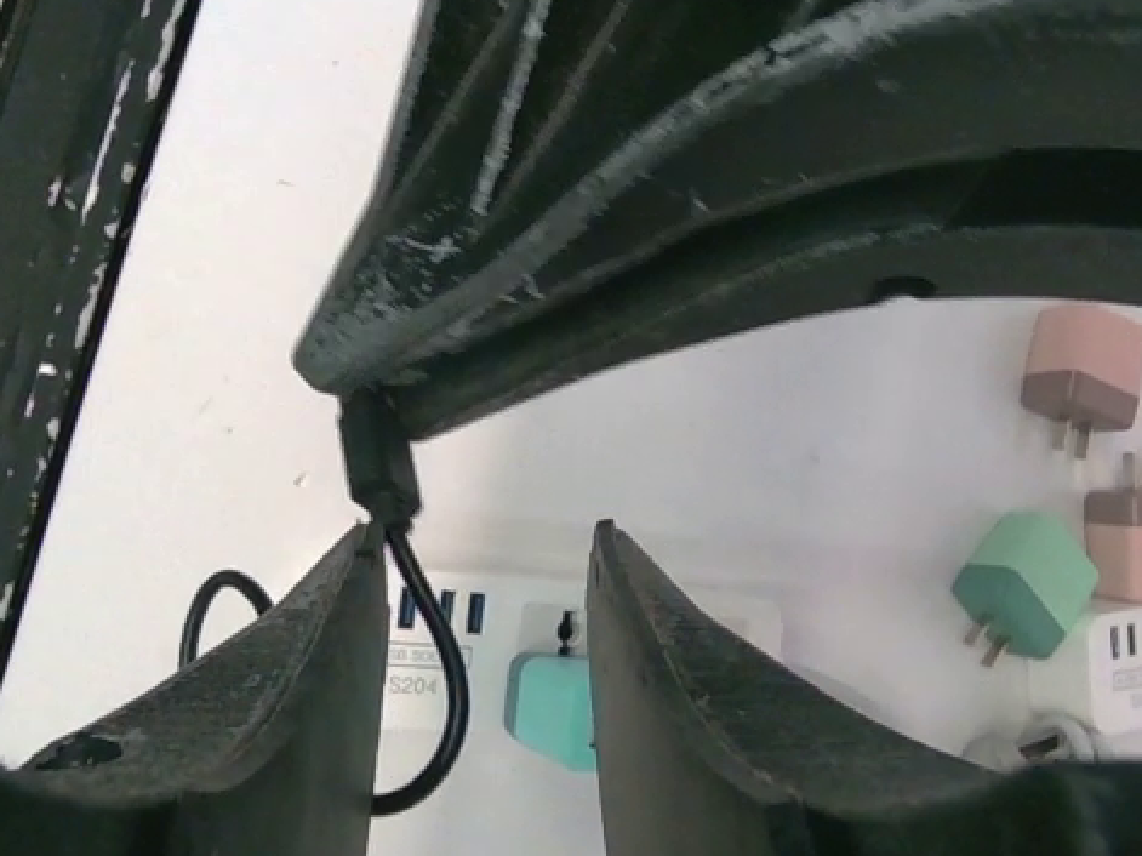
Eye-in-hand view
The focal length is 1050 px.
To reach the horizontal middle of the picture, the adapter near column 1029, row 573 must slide left.
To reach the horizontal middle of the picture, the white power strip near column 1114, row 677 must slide left.
